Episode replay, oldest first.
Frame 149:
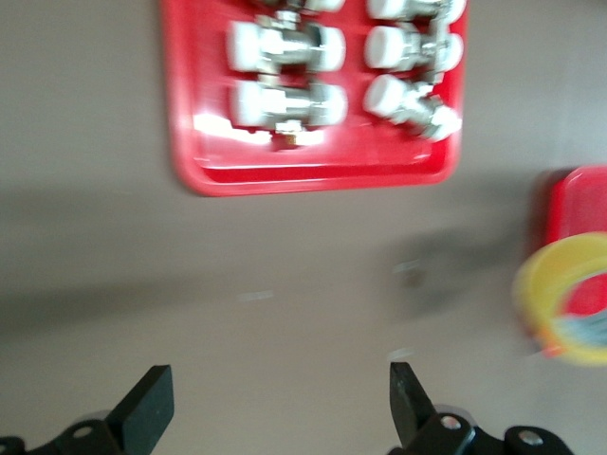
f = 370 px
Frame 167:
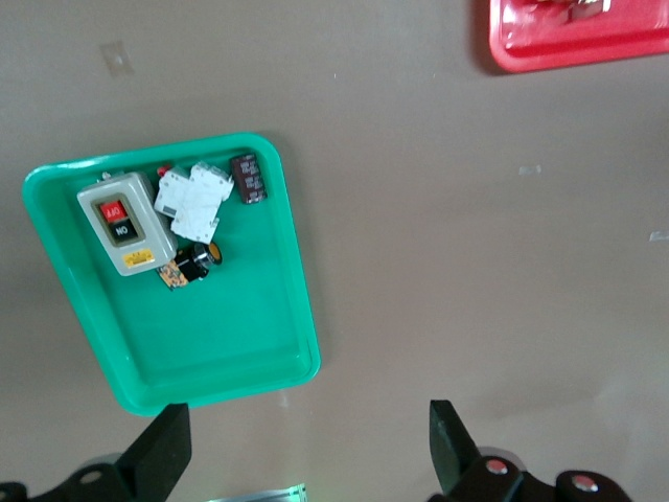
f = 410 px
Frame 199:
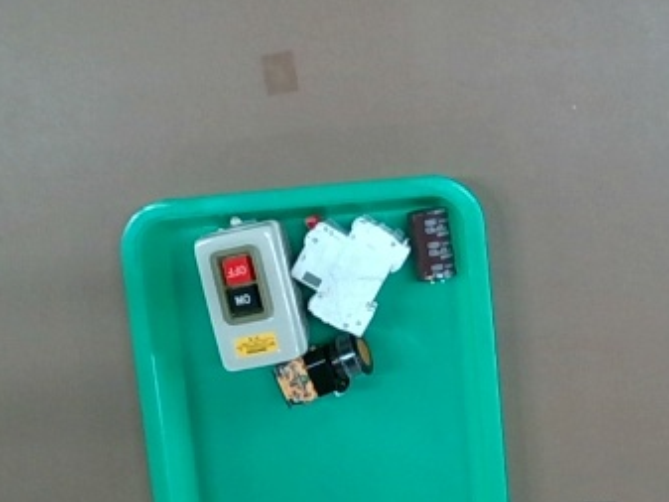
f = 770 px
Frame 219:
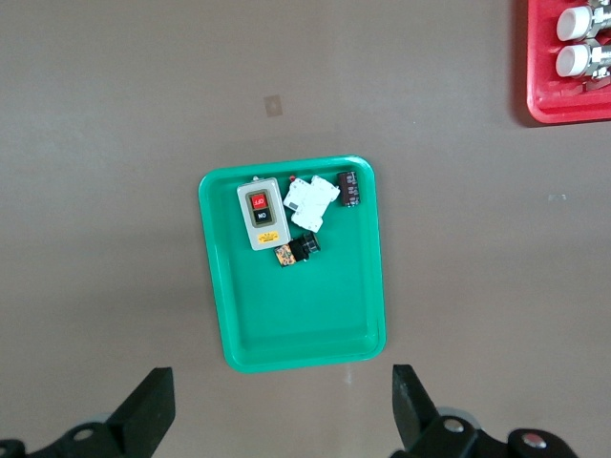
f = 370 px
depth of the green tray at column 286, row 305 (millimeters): 613
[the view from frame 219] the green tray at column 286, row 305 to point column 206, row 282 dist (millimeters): 136
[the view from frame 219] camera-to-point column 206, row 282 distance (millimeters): 602
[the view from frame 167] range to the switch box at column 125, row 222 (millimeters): 405
